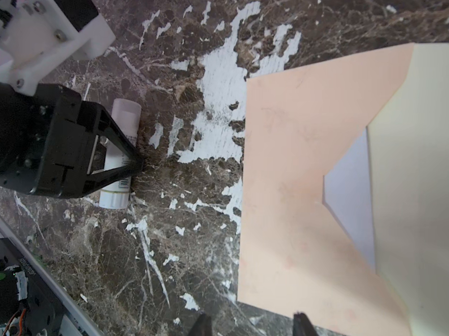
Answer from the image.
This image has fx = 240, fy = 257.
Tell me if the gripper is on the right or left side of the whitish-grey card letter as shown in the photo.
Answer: Left
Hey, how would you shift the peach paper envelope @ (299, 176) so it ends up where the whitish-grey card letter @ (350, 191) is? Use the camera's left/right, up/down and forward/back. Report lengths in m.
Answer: Right: 0.028 meters; down: 0.008 meters; back: 0.017 meters
